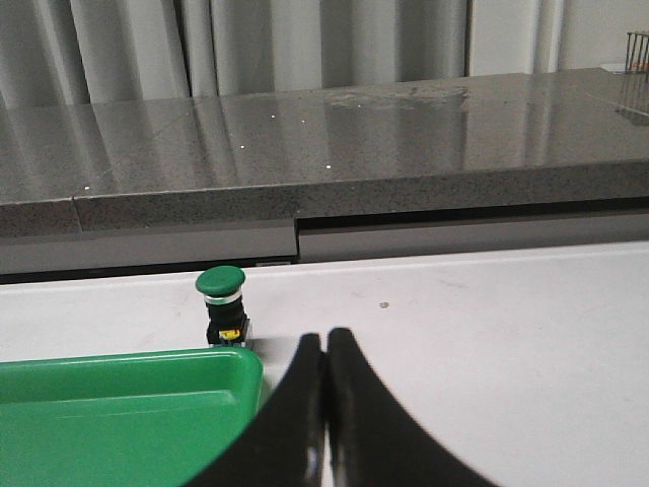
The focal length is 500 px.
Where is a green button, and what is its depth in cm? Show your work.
Location: (219, 281)
Edge pixels: (196, 281), (243, 281)
Span in the image = 243 - 196 = 47 px
Actual span ≈ 3.7 cm
Depth = focal length · actual span / span in the image = 500 · 3.7 / 47 = 39.4 cm
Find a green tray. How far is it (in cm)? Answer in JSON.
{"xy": [140, 418], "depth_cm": 36.9}
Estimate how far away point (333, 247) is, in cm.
56.5
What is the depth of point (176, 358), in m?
0.386
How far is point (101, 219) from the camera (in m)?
0.530
